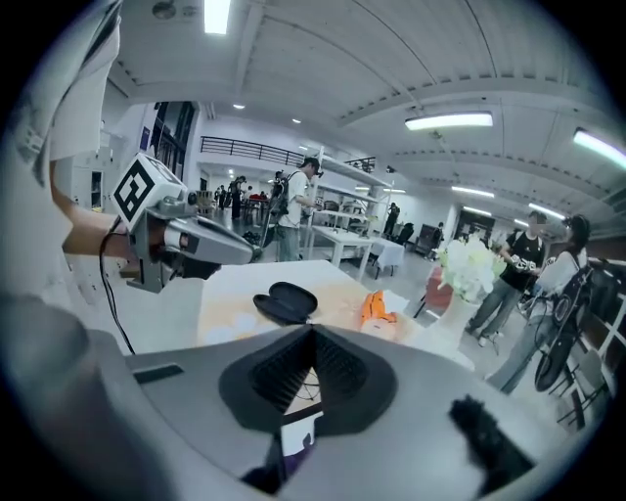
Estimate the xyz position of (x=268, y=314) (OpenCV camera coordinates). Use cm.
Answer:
(-13.1, 17.7, 38.4)

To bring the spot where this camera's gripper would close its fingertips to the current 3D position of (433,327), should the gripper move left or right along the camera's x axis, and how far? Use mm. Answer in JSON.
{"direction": "right", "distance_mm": 251}

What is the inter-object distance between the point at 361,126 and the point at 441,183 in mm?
3523

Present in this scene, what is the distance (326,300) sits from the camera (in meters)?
0.491

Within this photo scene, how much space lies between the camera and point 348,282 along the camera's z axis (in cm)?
64.4

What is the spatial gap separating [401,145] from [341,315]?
414.7cm

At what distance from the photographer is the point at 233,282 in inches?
19.58

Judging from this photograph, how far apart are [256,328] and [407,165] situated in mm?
5182

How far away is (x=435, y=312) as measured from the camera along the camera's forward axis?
183.0 cm

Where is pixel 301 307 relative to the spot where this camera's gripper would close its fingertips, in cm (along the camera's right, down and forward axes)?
(-3.3, 11.3, 31.2)

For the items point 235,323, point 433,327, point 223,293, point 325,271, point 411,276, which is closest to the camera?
point 433,327

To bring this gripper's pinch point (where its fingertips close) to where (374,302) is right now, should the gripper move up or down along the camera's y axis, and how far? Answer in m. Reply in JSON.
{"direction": "down", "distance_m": 0.096}

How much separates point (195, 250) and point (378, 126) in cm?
365.5

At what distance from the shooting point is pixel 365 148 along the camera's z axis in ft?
10.022

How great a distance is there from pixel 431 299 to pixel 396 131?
3188 mm

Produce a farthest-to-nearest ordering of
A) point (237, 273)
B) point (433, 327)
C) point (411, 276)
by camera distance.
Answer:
point (411, 276) > point (237, 273) > point (433, 327)

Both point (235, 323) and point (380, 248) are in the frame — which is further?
point (380, 248)

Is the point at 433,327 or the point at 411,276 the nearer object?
the point at 433,327

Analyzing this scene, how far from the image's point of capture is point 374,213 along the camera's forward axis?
12.152 ft

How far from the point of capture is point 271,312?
35.4 centimetres

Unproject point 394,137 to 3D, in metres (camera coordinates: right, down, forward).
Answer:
(1.764, -2.544, 2.560)

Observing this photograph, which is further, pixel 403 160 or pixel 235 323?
pixel 403 160

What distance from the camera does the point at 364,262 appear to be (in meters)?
2.048

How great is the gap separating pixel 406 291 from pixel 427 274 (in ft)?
5.090

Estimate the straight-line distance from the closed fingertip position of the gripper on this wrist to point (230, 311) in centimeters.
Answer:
36.1

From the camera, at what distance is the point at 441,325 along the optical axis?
0.218 m

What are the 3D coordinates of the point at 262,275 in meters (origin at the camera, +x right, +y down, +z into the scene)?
(-0.218, 0.099, 0.585)
